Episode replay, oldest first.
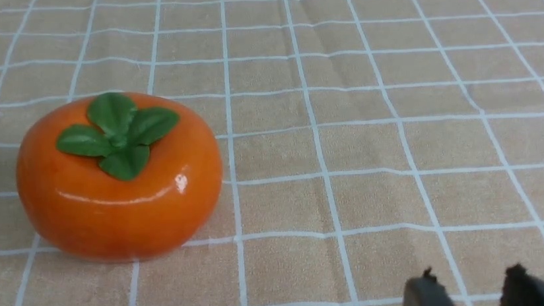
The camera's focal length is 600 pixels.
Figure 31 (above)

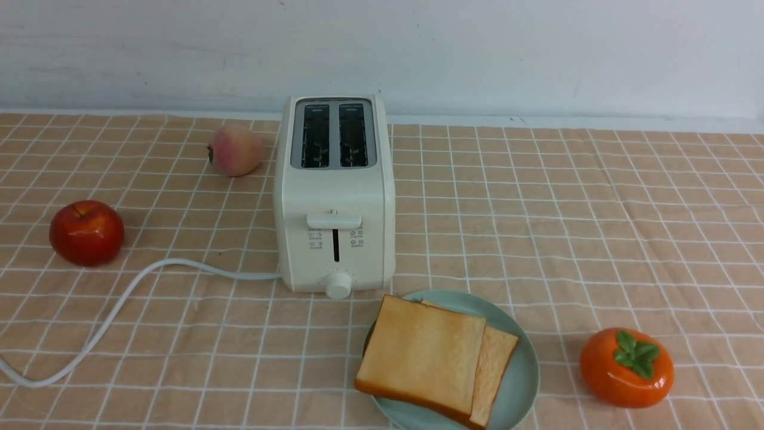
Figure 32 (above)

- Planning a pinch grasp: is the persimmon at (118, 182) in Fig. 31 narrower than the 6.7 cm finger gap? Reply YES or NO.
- NO
